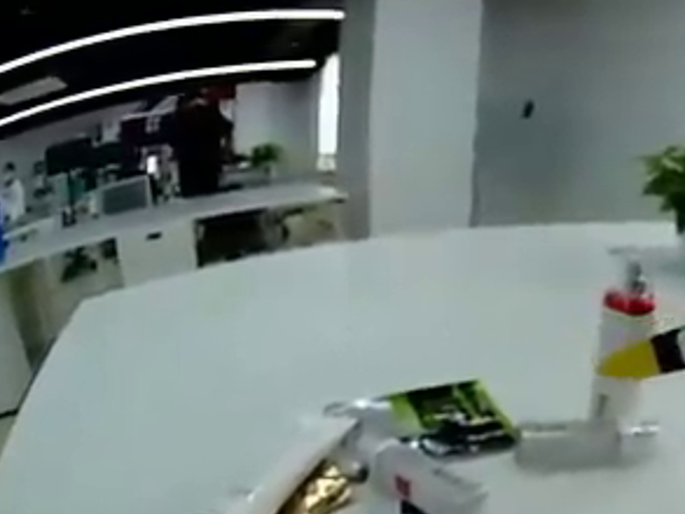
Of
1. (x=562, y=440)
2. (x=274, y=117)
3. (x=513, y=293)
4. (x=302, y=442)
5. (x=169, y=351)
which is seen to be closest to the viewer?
(x=562, y=440)

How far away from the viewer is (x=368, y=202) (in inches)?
116.81

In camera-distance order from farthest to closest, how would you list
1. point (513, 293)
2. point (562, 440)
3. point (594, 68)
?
point (594, 68)
point (513, 293)
point (562, 440)

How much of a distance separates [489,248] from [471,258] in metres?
0.112

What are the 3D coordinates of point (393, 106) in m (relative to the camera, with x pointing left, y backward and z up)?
(-0.251, -2.850, 0.898)

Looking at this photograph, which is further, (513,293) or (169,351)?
(513,293)

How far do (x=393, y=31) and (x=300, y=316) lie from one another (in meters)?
2.462

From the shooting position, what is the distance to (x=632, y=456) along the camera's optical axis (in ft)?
1.078

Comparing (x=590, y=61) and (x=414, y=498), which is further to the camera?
(x=590, y=61)

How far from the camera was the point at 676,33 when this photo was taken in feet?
6.920

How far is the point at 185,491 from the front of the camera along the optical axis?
36.2cm

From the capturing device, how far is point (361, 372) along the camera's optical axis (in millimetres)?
536

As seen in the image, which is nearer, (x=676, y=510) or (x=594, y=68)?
(x=676, y=510)

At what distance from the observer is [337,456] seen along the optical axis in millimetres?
368

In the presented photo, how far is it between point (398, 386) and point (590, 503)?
242mm

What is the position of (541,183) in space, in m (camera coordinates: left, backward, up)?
(-1.310, -3.189, 0.546)

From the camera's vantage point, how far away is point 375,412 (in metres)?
0.442

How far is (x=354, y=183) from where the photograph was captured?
3.116 meters

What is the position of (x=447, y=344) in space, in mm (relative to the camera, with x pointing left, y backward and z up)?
(-128, -588, -107)

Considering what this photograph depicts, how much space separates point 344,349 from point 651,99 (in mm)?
2599

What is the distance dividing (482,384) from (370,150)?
2.521 meters

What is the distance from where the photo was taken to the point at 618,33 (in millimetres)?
2476

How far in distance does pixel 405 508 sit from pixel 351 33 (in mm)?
3120
